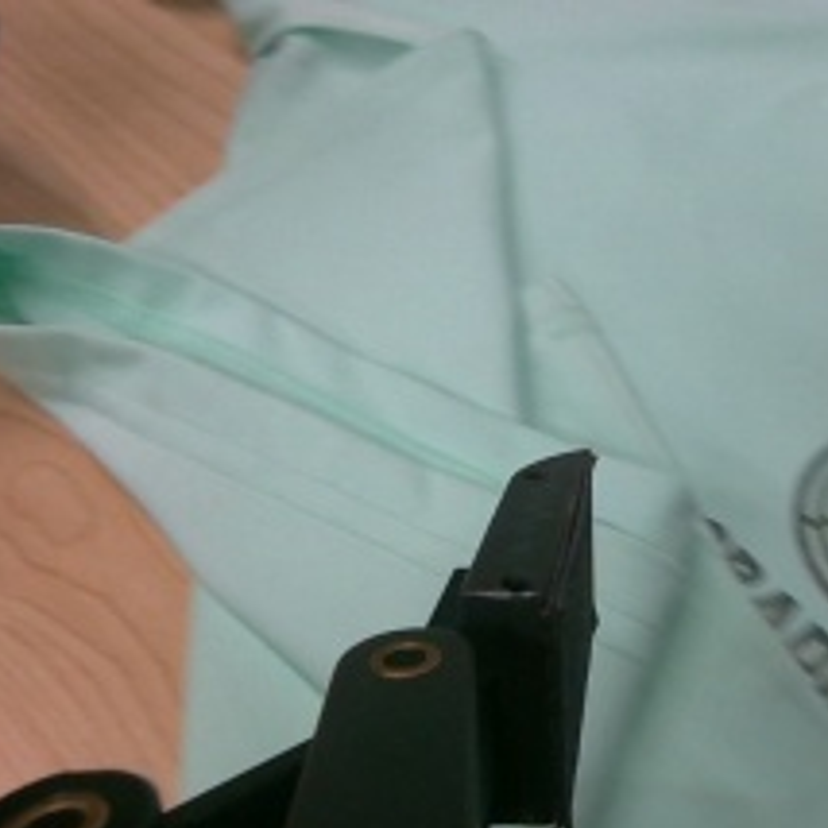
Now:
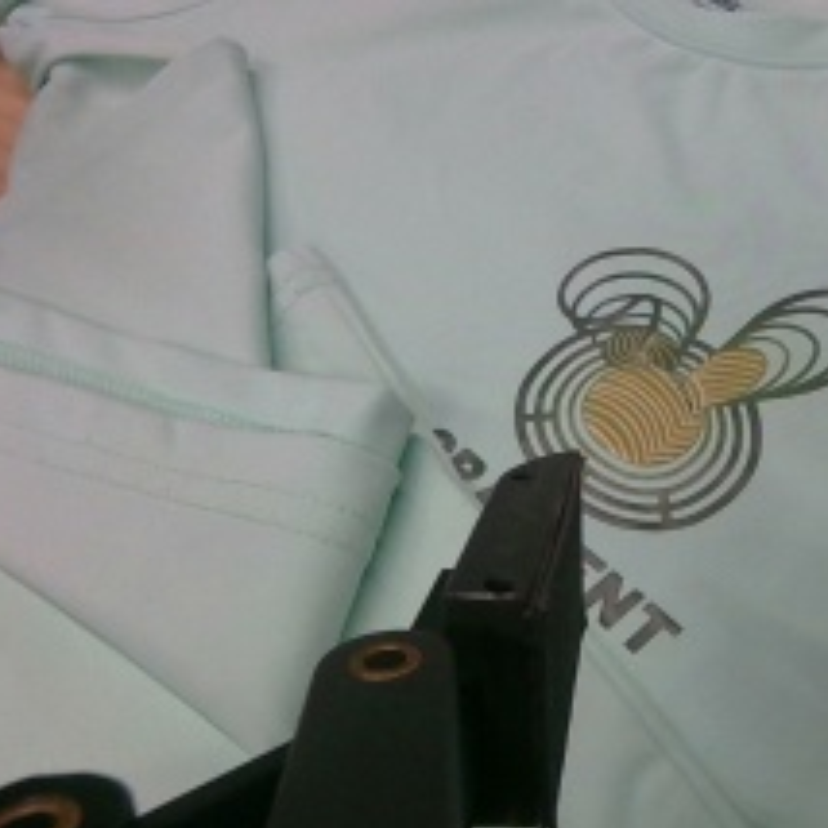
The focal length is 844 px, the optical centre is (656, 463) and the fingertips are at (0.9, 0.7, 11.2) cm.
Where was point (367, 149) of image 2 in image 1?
[624, 179]
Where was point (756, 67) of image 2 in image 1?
out of view
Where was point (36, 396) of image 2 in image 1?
[272, 418]
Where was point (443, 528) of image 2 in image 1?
[723, 639]
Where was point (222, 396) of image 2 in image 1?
[476, 450]
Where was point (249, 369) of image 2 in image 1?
[503, 421]
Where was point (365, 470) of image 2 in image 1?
[653, 570]
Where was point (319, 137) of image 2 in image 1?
[570, 156]
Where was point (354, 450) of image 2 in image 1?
[634, 542]
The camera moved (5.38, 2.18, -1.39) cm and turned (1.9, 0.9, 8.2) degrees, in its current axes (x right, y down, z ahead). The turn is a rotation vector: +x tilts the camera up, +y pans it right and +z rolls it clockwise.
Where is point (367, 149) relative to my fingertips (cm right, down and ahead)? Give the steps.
Match in image 1: (624, 179)
Lens distortion: small
Corrected for the turn = (624, 179) rotated by (-1.9, -0.9, -8.2) degrees = (573, 218)
Shift in x = 573 - 367 = 206 px
Pixels from centre = 573 - 656 = -83 px
Depth = (focal length * move right - pixels from centre * move ahead) / shift = (844 * 5.38 - (-83) * (-1.39)) / 206 = (4540.72 - 115.37) / 206 = 4425.35 / 206 = 21.5 cm
Right of the camera = (x - centre x) * depth / focal length = (367 - 656) * 21.5 / 844 = -7.4 cm
Down from the camera = (y - centre y) * depth / focal length = (149 - 463) * 21.5 / 844 = -8.0 cm
Offset = (right, down, depth) - fingertips = (-7.4, -8.0, 21.5) - (0.9, 0.7, 11.2) = (-8.3, -8.7, 10.3) cm
Between the fingers? no
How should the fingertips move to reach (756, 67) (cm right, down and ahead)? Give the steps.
Match in image 1: out of view, so can't triangulate
Depth by eye: about 21.4 cm
Right of the camera = (x - centre x) * depth / focal length = (756 - 656) * 21.4 / 844 = 2.5 cm
Down from the camera = (y - centre y) * depth / focal length = (67 - 463) * 21.4 / 844 = -10.0 cm
Offset = (right, down, depth) - fingertips = (2.5, -10.0, 21.4) - (0.9, 0.7, 11.2) = (1.6, -10.7, 10.2) cm
Between the fingers? no
